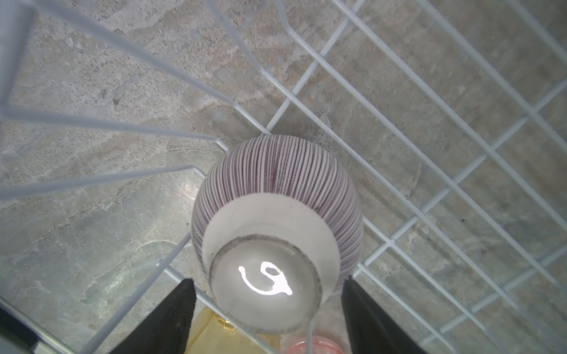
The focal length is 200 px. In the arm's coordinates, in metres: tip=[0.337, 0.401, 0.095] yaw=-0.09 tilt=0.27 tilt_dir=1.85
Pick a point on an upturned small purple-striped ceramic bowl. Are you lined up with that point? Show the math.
Upturned small purple-striped ceramic bowl: at (276, 183)
Going straight down, the gripper lands at: (266, 290)
Offset right in the picture ≈ 0.004 m
Offset up in the picture ≈ 0.047 m
Picture right, in the arm's axes = (cos(yaw), sin(yaw)) = (cos(-0.09), sin(-0.09)) = (0.996, -0.090)
Picture up, in the arm's axes = (-sin(yaw), cos(yaw)) = (0.090, 0.996)
Move = offset right * picture right + offset up * picture up = 0.004 * (0.996, -0.090) + 0.047 * (0.090, 0.996) = (0.008, 0.046) m
Goal = tip + move = (0.337, 0.401) + (0.008, 0.046) = (0.345, 0.447) m
Distance to move = sqrt(0.008^2 + 0.046^2) = 0.047 m
Lined up (within 0.02 m)? 0.047 >= 0.02, so no
